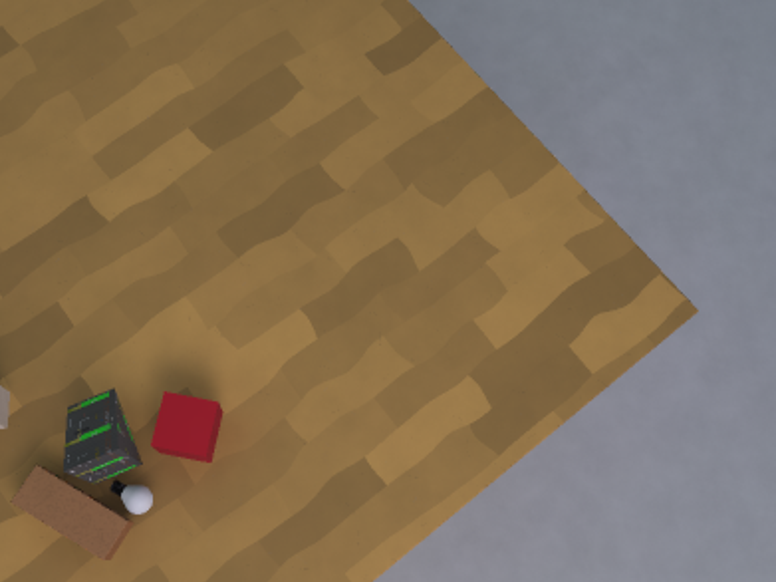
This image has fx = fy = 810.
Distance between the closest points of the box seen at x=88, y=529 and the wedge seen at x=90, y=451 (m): 0.012
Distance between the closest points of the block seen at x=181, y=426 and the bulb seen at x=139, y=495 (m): 0.039
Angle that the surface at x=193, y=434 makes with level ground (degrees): 0
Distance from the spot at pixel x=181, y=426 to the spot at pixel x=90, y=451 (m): 0.099
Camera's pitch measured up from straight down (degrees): 20
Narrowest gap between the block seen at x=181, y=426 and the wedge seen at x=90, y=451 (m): 0.021
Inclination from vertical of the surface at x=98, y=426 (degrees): 36
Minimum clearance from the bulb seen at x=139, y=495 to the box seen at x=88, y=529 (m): 0.008
